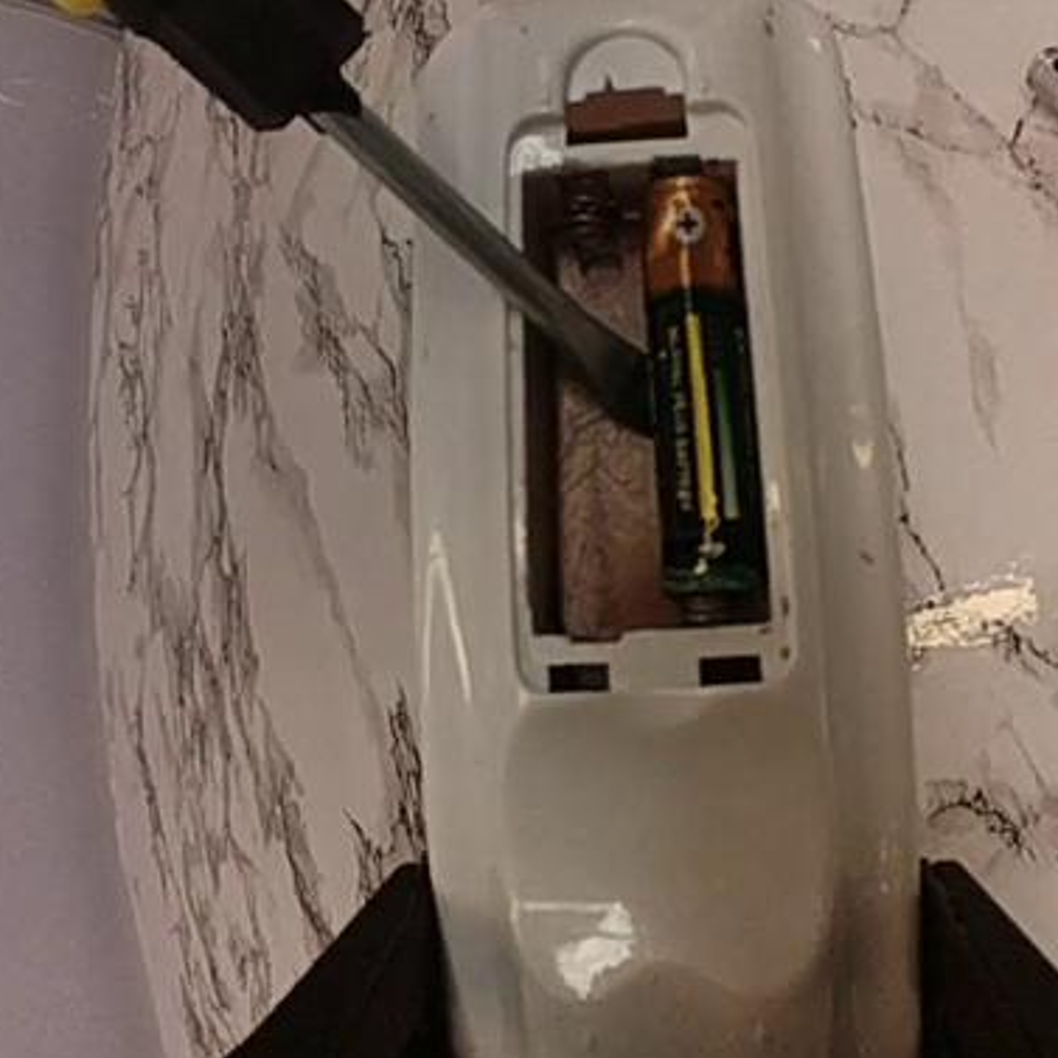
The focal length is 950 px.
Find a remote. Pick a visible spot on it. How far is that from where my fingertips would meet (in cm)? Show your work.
Where the fingertips would meet: pixel (681, 913), depth ≈ 9.3 cm
Remote: pixel (655, 823), depth ≈ 7.9 cm
Ahead = object depth - fingertip depth = 7.9 - 9.3 = -1.4 cm
Right of the fingertips ≈ -0.2 cm
Down from the fingertips ≈ -1.8 cm
Total distance = √(ahead² + right² + down²) = √((-1.4)² + (-0.2)² + (-1.8)²) = 2.3 cm
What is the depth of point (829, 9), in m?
0.20
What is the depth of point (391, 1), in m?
0.33
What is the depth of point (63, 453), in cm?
52.8
